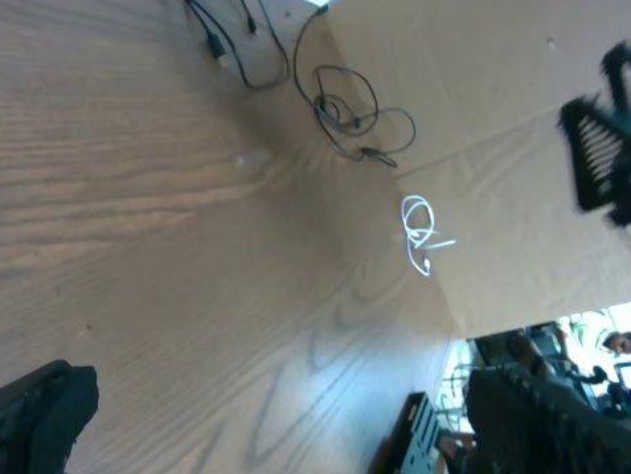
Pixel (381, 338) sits 66.9 cm from the camera.
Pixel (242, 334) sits 42.4 cm from the camera.
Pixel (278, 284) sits 49.9 cm from the camera.
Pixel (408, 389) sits 68.7 cm from the camera.
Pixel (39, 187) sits 29.8 cm from the camera.
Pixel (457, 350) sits 94.3 cm from the camera.
